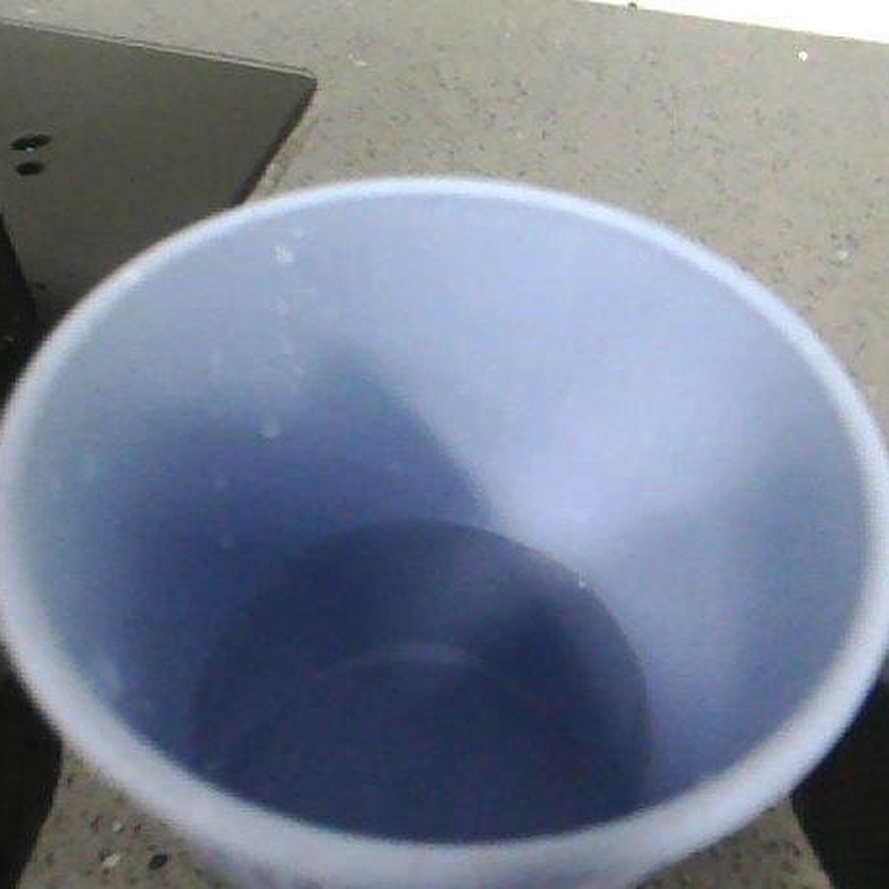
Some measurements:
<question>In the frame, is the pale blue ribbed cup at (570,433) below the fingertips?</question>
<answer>no</answer>
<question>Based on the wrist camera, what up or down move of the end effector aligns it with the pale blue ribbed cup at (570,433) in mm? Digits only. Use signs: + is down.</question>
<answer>-25</answer>
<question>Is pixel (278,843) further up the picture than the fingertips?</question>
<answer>no</answer>
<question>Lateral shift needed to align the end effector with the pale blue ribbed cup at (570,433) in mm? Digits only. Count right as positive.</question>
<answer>+20</answer>
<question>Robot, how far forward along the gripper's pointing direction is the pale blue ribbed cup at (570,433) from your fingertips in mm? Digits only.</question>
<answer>27</answer>
